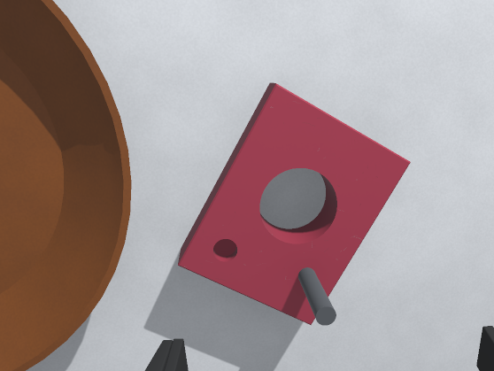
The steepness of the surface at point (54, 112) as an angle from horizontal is 32 deg.
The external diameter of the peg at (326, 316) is 0.006 metres.
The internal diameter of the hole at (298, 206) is 0.027 metres.
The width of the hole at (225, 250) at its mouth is 0.008 metres.
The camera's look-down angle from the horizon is 76 deg.
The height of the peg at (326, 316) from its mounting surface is 0.029 metres.
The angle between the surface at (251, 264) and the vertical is 90 deg.
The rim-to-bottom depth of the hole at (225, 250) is 0.005 metres.
